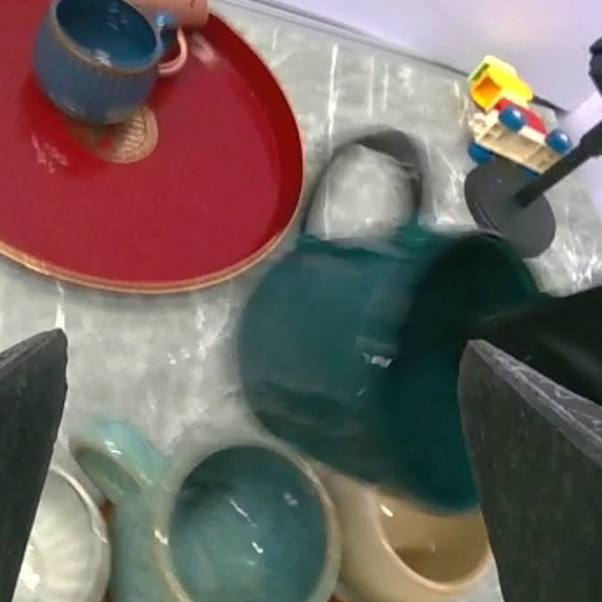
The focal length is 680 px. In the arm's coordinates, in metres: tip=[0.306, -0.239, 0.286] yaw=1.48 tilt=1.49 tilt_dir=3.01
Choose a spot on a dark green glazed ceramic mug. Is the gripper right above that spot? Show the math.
Dark green glazed ceramic mug: at (355, 326)
Where the gripper would land: (16, 563)
Gap right in the picture ≈ 0.039 m
Gap up in the picture ≈ 0.027 m
Picture right, in the arm's axes = (cos(yaw), sin(yaw)) = (cos(1.48), sin(1.48)) = (0.091, 0.996)
Picture up, in the arm's axes = (-sin(yaw), cos(yaw)) = (-0.996, 0.091)
Move = gap right · picture right + gap up · picture up = 0.039 · (0.091, 0.996) + 0.027 · (-0.996, 0.091) = (-0.023, 0.041) m
Goal = tip + move = (0.306, -0.239) + (-0.023, 0.041) = (0.283, -0.198) m
Length of the move = √((-0.023)² + 0.041²) = 0.047 m
Lined up (within 0.02 m)? 0.047 ≥ 0.02, so no
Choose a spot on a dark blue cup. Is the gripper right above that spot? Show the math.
Dark blue cup: at (115, 39)
Where the gripper would land: (16, 563)
Gap right in the picture ≈ -0.020 m (measured parallel to the ground, though from here the point appears right of the landing spot)
Gap up in the picture ≈ 0.345 m
Picture right, in the arm's axes = (cos(yaw), sin(yaw)) = (cos(1.48), sin(1.48)) = (0.091, 0.996)
Picture up, in the arm's axes = (-sin(yaw), cos(yaw)) = (-0.996, 0.091)
Move = gap right · picture right + gap up · picture up = -0.020 · (0.091, 0.996) + 0.345 · (-0.996, 0.091) = (-0.345, 0.011) m
Goal = tip + move = (0.306, -0.239) + (-0.345, 0.011) = (-0.039, -0.228) m
Length of the move = √((-0.345)² + 0.011²) = 0.345 m
Lined up (within 0.02 m)? 0.345 ≥ 0.02, so no
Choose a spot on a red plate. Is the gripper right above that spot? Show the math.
Red plate: at (174, 200)
Where the gripper would land: (16, 563)
Gap right in the picture ≈ 0.052 m
Gap up in the picture ≈ 0.252 m
Picture right, in the arm's axes = (cos(yaw), sin(yaw)) = (cos(1.48), sin(1.48)) = (0.091, 0.996)
Picture up, in the arm's axes = (-sin(yaw), cos(yaw)) = (-0.996, 0.091)
Move = gap right · picture right + gap up · picture up = 0.052 · (0.091, 0.996) + 0.252 · (-0.996, 0.091) = (-0.246, 0.075) m
Goal = tip + move = (0.306, -0.239) + (-0.246, 0.075) = (0.060, -0.164) m
Length of the move = √((-0.246)² + 0.075²) = 0.257 m
Lined up (within 0.02 m)? 0.257 ≥ 0.02, so no
